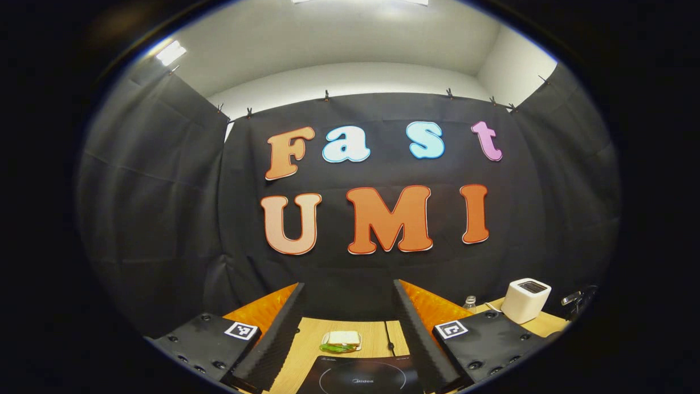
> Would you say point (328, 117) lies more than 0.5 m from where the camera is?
Yes
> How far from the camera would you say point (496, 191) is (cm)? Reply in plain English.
Point (496, 191) sits 62.1 cm from the camera.
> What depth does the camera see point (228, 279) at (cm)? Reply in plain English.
Point (228, 279) lies at roughly 62.5 cm from the camera.
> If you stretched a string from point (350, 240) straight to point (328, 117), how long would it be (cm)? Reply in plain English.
The distance separating point (350, 240) and point (328, 117) is roughly 69.7 cm.
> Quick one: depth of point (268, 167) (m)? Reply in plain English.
Point (268, 167) is at a depth of 0.811 m.
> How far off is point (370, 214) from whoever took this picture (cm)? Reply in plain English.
Point (370, 214) has a depth from the camera of 67.2 cm.
